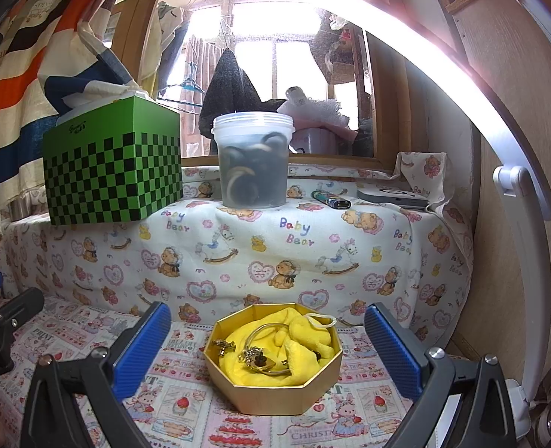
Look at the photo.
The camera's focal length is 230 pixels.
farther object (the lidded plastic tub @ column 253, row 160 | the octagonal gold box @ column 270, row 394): the lidded plastic tub
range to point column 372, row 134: 38.3 cm
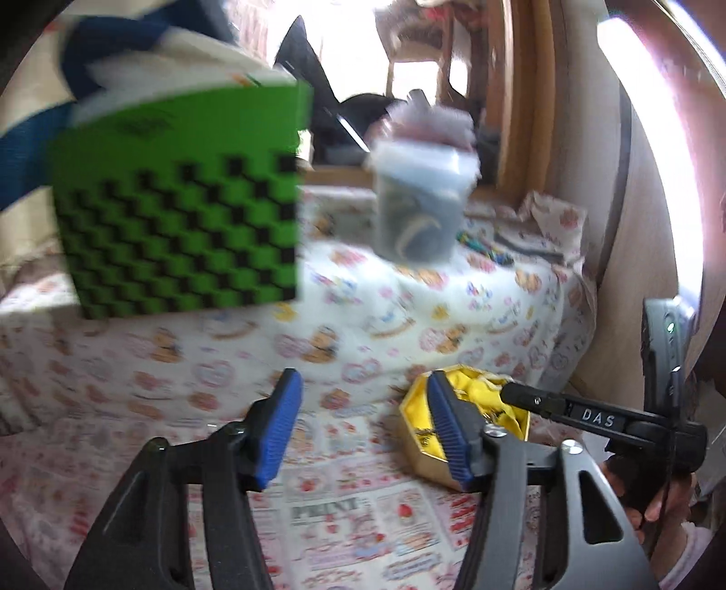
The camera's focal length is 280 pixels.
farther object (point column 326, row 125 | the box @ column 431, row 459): point column 326, row 125
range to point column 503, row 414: 22.5 cm
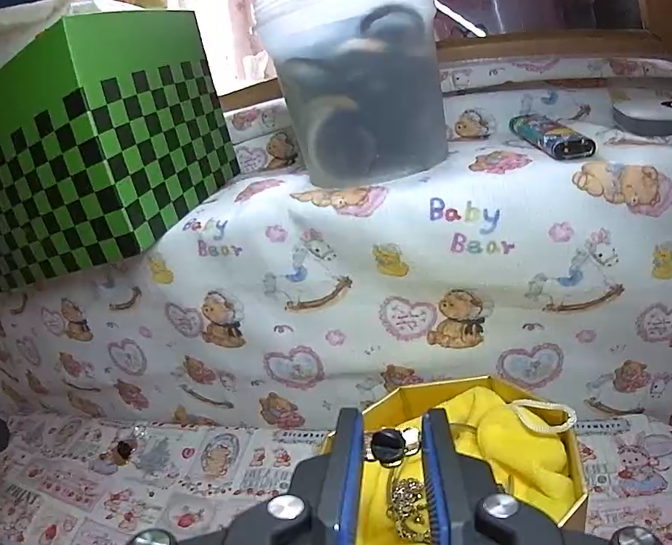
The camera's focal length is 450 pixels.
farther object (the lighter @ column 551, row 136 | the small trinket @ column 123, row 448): the small trinket
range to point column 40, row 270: 24.0 cm
